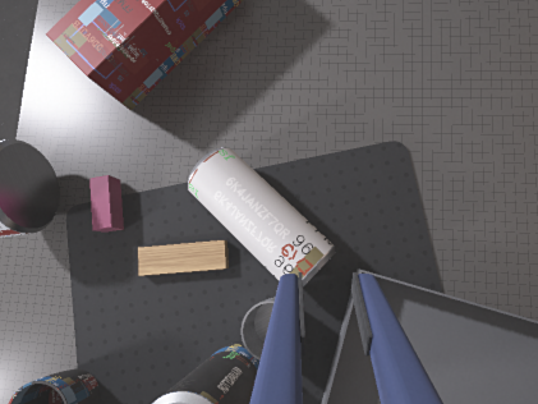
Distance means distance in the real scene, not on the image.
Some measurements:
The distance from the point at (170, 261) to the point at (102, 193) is 0.09 meters.
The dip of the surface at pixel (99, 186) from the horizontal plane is 0°.
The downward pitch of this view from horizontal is 77°.
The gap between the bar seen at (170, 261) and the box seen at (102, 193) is 0.03 meters.
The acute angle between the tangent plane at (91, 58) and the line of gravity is 90°.
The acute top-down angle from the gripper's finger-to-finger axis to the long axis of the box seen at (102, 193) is 82°.
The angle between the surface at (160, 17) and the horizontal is 89°.
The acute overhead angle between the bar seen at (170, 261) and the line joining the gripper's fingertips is 4°.
